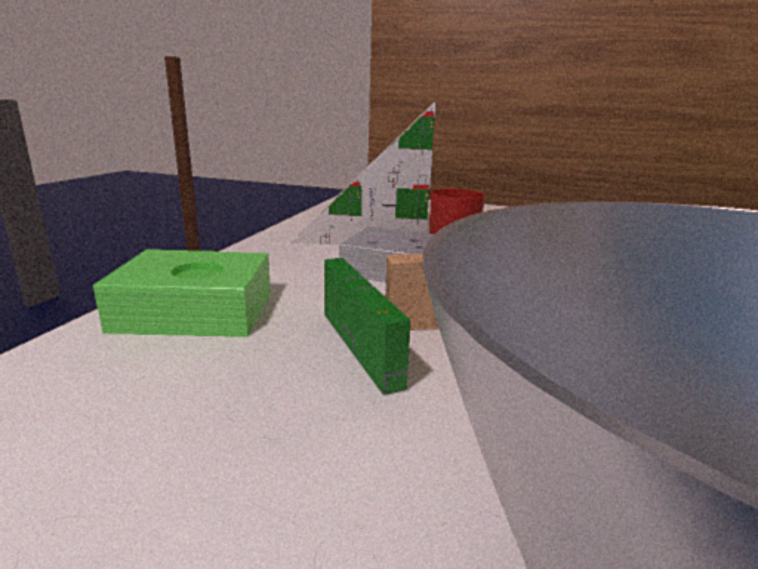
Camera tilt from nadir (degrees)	69
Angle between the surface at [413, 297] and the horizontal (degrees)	90
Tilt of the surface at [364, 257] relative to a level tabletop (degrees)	89
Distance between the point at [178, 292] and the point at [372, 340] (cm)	10.8
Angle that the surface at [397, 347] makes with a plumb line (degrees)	0
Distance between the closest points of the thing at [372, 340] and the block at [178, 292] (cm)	3.8
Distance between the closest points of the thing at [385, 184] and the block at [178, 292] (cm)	11.8
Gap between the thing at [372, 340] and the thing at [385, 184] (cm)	14.2
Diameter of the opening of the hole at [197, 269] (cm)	2.8
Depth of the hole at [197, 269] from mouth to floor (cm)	0.4
